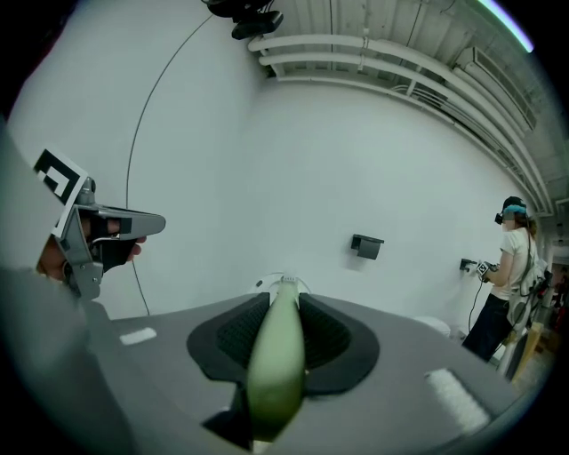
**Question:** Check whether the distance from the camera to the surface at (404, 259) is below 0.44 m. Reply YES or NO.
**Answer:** NO.

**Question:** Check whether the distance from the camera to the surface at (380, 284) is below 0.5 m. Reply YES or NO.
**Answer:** NO.

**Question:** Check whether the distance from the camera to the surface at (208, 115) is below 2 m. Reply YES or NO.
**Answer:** YES.

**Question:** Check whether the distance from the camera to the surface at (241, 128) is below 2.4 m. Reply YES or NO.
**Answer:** YES.

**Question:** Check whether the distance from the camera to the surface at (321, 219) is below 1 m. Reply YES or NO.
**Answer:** YES.

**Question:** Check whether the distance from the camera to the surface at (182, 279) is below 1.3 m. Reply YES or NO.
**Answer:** YES.

